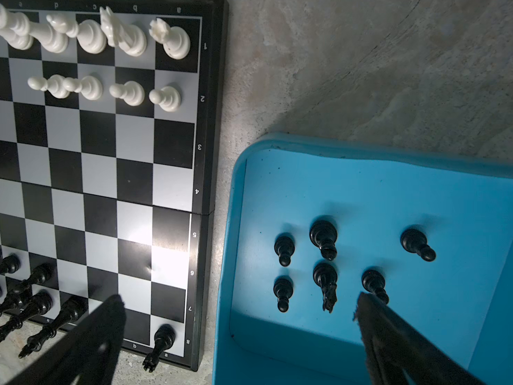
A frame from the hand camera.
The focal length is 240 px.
<question>In gripper-forward terms, how far away is the white pawn at <129, 92> from the tips?</question>
<answer>0.108 m</answer>
<question>In gripper-forward terms, how far away is the black pawn at <414, 239> from the tips?</question>
<answer>0.061 m</answer>
<question>In gripper-forward terms, how far away is the blue tray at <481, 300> from the tips?</question>
<answer>0.047 m</answer>
<question>How far do I shift left or right to line up with the black pawn at <414, 239>?</question>
<answer>right by 0.121 m</answer>
<question>The white pawn at <129, 92> sits on which side of the fingers, left or right?</question>
<answer>left</answer>
<question>The white pawn at <129, 92>: how far above or below the gripper axis, as the wrist camera sees it?</question>
<answer>up by 0.062 m</answer>
<question>to reach the blue tray do the jaws go right?</question>
<answer>yes</answer>
